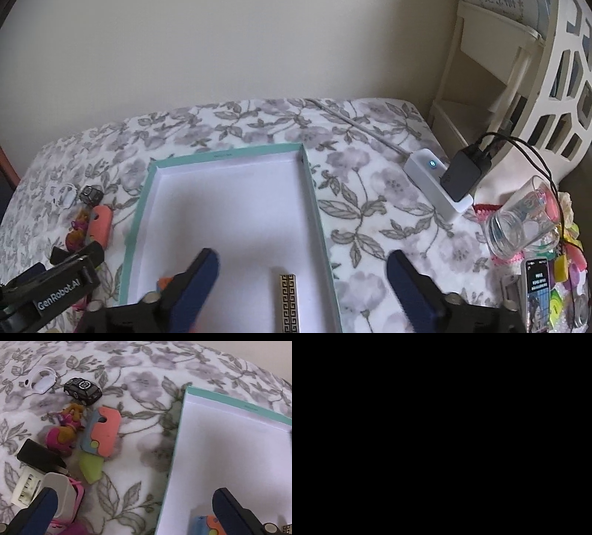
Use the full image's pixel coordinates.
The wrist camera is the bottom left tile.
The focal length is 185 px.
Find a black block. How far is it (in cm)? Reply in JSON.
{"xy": [38, 455], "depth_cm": 19.2}
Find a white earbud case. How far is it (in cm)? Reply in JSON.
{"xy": [43, 379], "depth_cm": 30.7}
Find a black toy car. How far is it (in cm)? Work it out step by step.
Location: (82, 390)
Edges: (76, 399), (89, 380)
Span in pixels = sqrt((89 - 76)^2 + (399 - 380)^2) = 23 px
True span ≈ 3.6 cm
Distance from the camera = focal length * true span / span in pixels = 185 * 3.6 / 23 = 29.0 cm
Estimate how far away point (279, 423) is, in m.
0.24
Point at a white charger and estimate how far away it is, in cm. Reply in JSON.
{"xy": [66, 493], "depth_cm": 15.3}
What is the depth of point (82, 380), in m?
0.27
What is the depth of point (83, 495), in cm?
20.0
